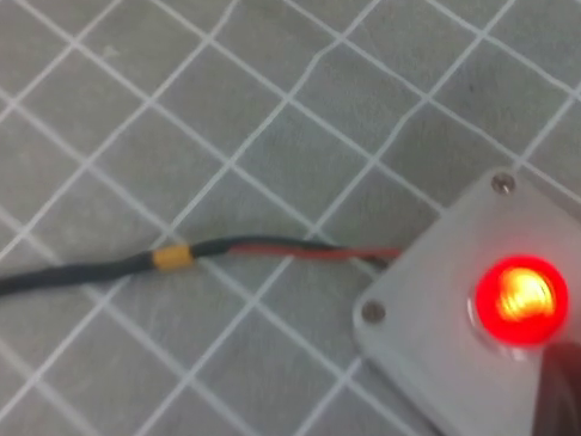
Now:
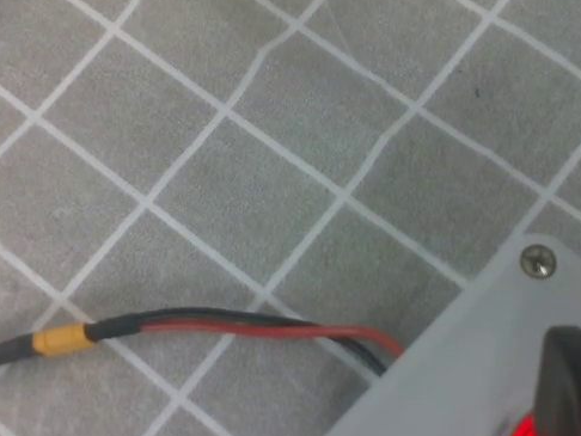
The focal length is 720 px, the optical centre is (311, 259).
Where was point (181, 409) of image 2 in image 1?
[254, 309]
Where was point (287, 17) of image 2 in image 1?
[334, 32]
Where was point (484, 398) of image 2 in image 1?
[466, 267]
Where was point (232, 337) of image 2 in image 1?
[291, 258]
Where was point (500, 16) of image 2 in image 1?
[489, 34]
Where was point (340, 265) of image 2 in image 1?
[370, 209]
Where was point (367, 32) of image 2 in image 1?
[392, 44]
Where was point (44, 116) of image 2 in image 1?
[157, 101]
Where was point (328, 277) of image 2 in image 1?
[361, 218]
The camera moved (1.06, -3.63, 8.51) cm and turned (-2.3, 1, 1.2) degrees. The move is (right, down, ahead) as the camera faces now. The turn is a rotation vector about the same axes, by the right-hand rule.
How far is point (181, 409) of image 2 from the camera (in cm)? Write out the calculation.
Same point in image 1: (254, 309)
Lens distortion: small
Corrected for the turn = (254, 309) rotated by (2.3, -1, -1.2) degrees = (242, 281)
Shift in y = 281 - 409 = -128 px
Pixels from centre = 281 - 259 = 22 px
Depth = (focal length × move down - pixels from centre × move ahead) / shift = (720 × (-3.63) - 22 × 8.51) / (-128) = (-2613.6 - 187.22) / (-128) = -2800.82 / (-128) = 21.9 cm
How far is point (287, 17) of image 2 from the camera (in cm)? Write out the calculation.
Same point in image 1: (334, 32)
Lens distortion: small
Corrected for the turn = (334, 32) rotated by (2.3, -1, -1.2) degrees = (317, 0)
Shift in x = 317 - 287 = 30 px
Pixels from centre = 317 - 311 = 6 px
Depth = (focal length × move right - pixels from centre × move ahead) / shift = (720 × 1.06 - 6 × 8.51) / 30 = (763.2 - 51.06) / 30 = 712.14 / 30 = 23.7 cm
